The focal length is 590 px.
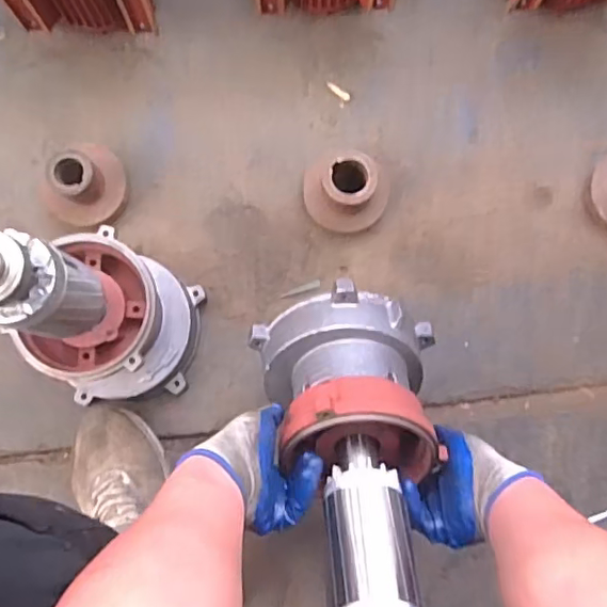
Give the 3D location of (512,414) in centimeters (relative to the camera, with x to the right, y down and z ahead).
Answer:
(28.3, 14.8, 81.6)

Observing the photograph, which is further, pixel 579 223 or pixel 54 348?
pixel 579 223

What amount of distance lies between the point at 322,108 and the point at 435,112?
16.4 centimetres

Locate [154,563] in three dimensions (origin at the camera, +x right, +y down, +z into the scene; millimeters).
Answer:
(-89, 154, 358)

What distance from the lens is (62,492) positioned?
79.0 cm

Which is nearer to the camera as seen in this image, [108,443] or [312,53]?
[108,443]

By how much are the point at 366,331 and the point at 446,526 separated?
0.21 m

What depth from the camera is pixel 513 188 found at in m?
0.85

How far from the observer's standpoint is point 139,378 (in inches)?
29.46

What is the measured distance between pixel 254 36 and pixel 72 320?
521 mm

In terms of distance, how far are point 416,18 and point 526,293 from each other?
0.43 m

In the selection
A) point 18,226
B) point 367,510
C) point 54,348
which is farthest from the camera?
point 18,226

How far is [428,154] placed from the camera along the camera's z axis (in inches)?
33.44

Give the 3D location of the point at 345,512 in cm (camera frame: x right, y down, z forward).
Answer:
(3.8, 19.0, 55.0)

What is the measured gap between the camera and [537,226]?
0.85 meters

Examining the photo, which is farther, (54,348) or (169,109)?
(169,109)

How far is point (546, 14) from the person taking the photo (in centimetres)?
86.3

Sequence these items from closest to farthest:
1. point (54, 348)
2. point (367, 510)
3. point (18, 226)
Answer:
point (367, 510), point (54, 348), point (18, 226)

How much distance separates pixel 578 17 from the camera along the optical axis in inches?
34.35

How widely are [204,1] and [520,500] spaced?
2.606 ft

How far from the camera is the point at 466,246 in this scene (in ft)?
2.76

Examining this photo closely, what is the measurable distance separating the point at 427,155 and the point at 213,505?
23.51 inches

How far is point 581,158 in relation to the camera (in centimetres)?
85.3
